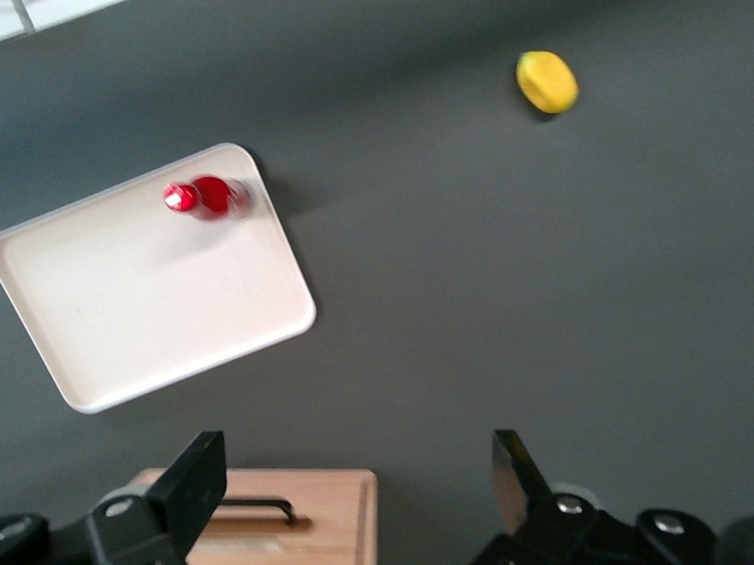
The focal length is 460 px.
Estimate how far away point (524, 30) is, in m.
0.578
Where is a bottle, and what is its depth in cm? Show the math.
Pixel: (207, 197)
Edges: (206, 175), (206, 219)
Size in the image = 219 − 175 = 44 px
Physical size ≈ 4.5 cm
Distance from the camera = focal length × physical size ÷ size in the image = 460 × 4.5 ÷ 44 = 47.0 cm
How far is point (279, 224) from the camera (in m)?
0.602
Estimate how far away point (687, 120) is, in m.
0.604
